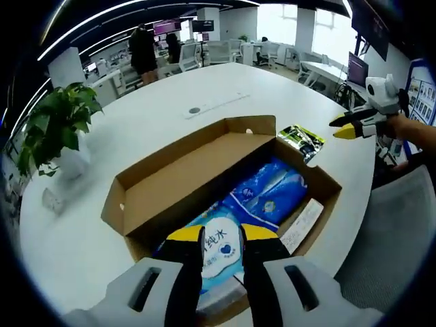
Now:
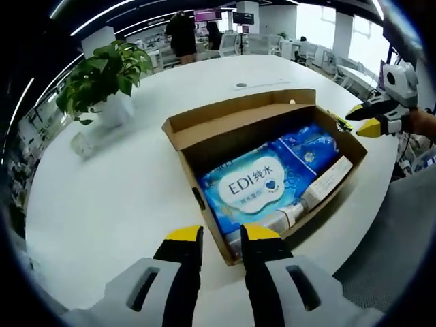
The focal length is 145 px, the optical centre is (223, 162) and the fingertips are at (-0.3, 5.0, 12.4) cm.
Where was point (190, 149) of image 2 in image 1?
[136, 230]
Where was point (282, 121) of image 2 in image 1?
[236, 168]
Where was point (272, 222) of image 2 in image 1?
[229, 292]
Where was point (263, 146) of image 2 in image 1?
[214, 206]
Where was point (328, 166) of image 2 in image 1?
[294, 209]
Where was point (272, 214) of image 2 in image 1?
[229, 282]
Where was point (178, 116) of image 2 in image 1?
[124, 172]
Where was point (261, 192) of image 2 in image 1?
[216, 258]
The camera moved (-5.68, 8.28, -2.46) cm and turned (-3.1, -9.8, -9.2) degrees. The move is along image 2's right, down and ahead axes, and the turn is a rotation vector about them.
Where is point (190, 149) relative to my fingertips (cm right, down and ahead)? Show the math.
In image 1: (136, 230)
Lens distortion: too large to triangulate
Depth ≈ 19.2 cm
Right of the camera = (x − centre x) × depth / focal length = (190 − 223) × 19.2 / 145 = -4.4 cm
Down from the camera = (y − centre y) × depth / focal length = (149 − 162) × 19.2 / 145 = -1.7 cm
From the fingertips = (right, down, depth) − fingertips = (-4.4, -1.7, 19.2) − (-0.3, 5.0, 12.4) = (-4.1, -6.7, 6.8) cm
Would closing now pinch that exact spot? no
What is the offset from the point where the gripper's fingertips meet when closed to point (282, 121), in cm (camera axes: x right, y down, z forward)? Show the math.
In image 1: (236, 168)
Lens distortion: too large to triangulate
Depth ≈ 23.7 cm
Right of the camera ≈ 10.7 cm
Down from the camera ≈ -7.3 cm
From the fingertips = (right, down, depth) − fingertips = (10.7, -7.3, 23.7) − (-0.3, 5.0, 12.4) = (11.0, -12.3, 11.3) cm
Would closing now pinch that exact spot? no
